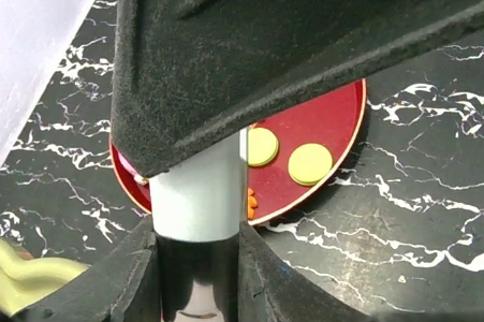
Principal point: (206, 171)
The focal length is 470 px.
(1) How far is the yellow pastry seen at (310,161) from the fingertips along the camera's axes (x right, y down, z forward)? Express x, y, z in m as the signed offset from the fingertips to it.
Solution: 0.109, -0.027, 0.324
